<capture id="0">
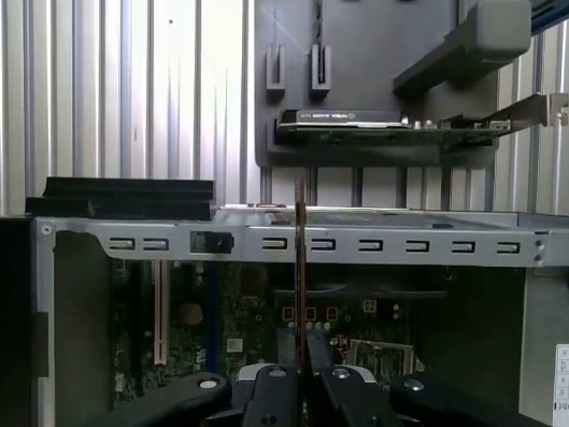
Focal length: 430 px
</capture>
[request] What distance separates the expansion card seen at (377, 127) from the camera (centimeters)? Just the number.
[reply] 28.7
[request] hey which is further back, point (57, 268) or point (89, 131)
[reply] point (89, 131)
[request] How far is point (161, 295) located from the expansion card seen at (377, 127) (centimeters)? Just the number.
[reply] 20.6
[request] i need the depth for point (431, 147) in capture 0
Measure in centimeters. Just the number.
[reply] 36.3
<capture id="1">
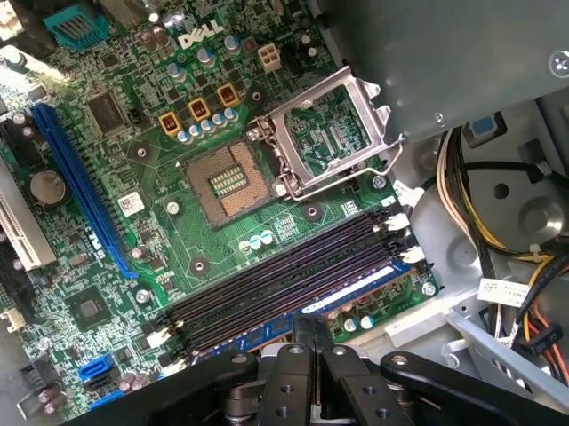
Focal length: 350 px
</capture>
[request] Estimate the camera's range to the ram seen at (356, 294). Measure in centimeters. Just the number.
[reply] 18.6
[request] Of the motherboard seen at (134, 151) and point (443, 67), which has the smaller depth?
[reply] point (443, 67)
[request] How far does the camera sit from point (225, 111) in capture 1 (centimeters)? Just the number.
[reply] 19.8
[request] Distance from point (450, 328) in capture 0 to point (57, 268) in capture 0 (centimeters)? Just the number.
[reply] 25.4
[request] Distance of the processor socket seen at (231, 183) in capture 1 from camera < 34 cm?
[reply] yes
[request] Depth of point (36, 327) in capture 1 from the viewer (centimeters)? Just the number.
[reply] 21.3
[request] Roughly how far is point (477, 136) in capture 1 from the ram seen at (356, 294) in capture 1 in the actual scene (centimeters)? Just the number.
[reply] 12.8
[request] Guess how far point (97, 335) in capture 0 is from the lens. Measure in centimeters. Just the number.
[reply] 31.9
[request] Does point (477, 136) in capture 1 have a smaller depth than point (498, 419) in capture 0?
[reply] no
